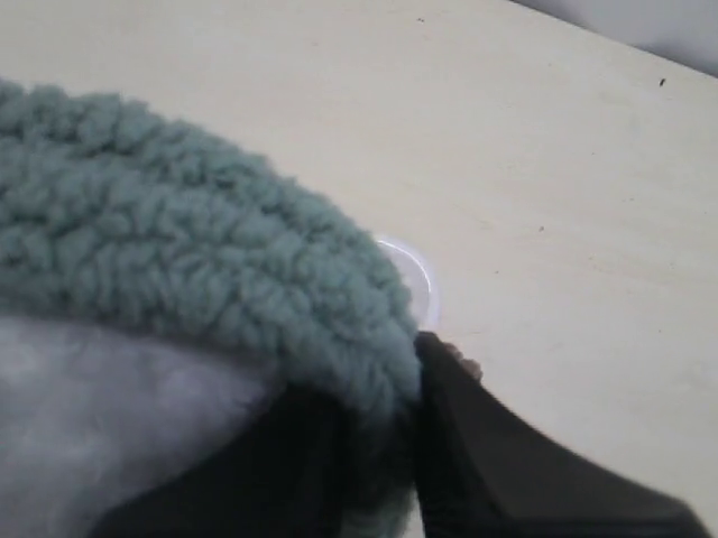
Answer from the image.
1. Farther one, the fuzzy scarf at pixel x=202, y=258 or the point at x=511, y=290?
the point at x=511, y=290
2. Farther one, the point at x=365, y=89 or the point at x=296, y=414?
the point at x=365, y=89
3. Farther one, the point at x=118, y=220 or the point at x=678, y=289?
the point at x=678, y=289
